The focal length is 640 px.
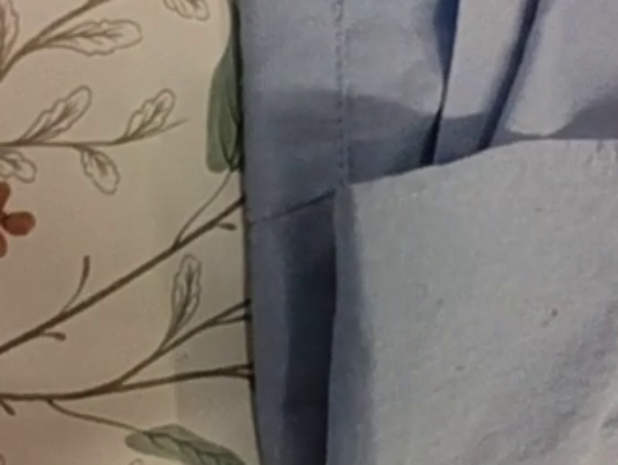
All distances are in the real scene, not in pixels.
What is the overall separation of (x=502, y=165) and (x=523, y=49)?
0.042 metres

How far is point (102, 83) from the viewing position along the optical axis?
10.6cm

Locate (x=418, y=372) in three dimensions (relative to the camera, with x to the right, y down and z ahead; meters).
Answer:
(0.022, 0.028, 0.124)

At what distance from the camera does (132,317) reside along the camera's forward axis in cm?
11.2

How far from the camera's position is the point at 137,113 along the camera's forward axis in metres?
0.110

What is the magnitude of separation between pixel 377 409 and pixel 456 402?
0.022 metres

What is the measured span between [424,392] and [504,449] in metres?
0.033

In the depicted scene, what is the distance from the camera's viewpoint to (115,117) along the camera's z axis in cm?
10.8

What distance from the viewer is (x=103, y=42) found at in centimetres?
10.5

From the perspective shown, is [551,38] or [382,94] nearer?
[382,94]

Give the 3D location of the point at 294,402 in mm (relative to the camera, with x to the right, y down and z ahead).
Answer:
(-3, 36, 131)

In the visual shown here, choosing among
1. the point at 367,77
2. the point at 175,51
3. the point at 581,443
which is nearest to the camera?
the point at 175,51

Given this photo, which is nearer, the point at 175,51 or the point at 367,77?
the point at 175,51

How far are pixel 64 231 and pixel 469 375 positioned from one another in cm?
8.7

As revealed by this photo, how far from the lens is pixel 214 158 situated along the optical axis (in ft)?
0.393

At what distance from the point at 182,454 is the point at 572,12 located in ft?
0.526

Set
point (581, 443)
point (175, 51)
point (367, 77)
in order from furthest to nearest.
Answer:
point (581, 443), point (367, 77), point (175, 51)

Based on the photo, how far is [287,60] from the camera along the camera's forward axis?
0.125 metres

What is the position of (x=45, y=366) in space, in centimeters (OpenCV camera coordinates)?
(-4.5, 2.3, 10.3)

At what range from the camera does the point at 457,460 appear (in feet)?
0.431

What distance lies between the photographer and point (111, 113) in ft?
0.351
